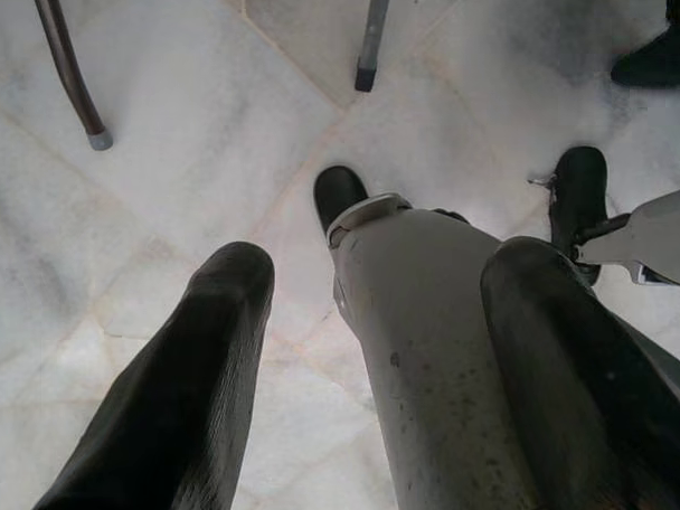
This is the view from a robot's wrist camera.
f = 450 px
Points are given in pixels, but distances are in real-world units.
the spot at <295, 150> ↔ the spot at <507, 497> distance: 0.524 m
farther-by the spot at <226, 57> vs the spot at <507, 497>: 0.462 m
the spot at <471, 28> camera distance: 0.537 m
the spot at <170, 6> to the spot at <226, 57> dist: 0.085 m
the spot at <400, 163> depth (from camera): 0.569 m
the spot at <400, 163>–the spot at <93, 235> distance: 0.409 m
